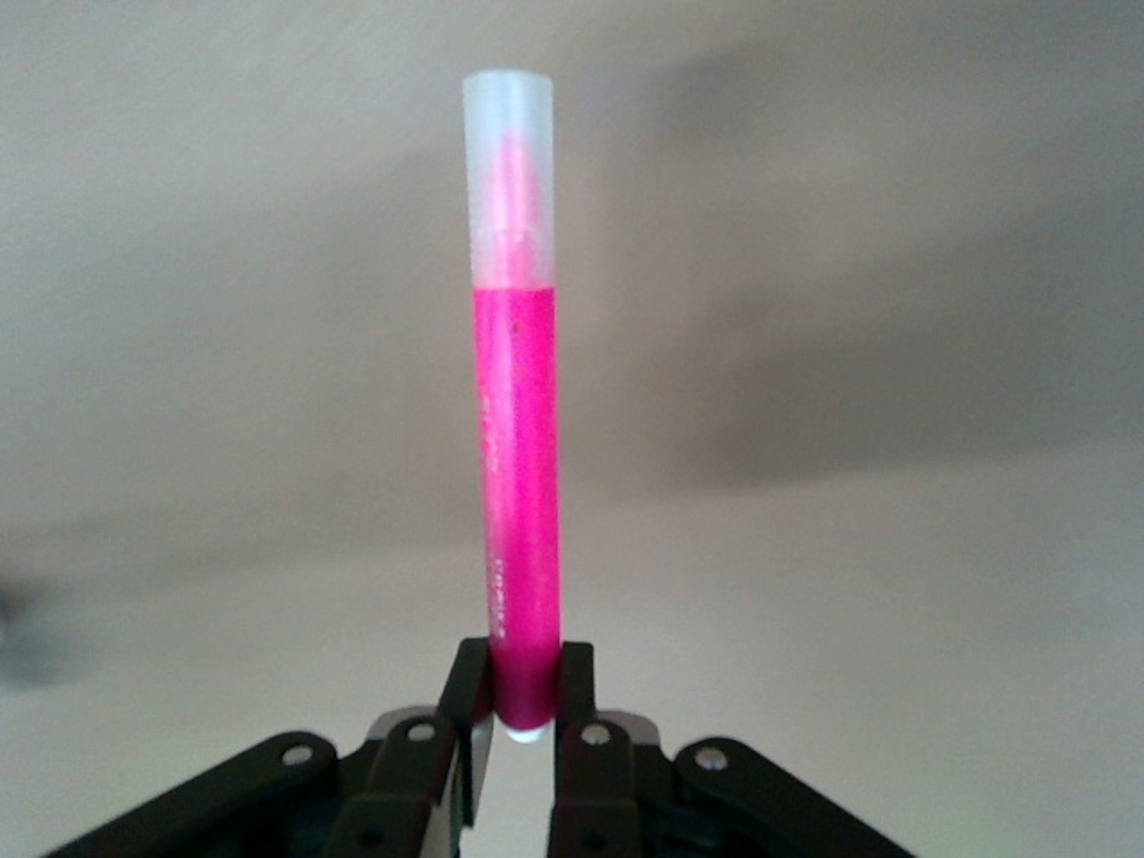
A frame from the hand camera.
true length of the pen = 5.0 inches.
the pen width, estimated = 0.6 inches.
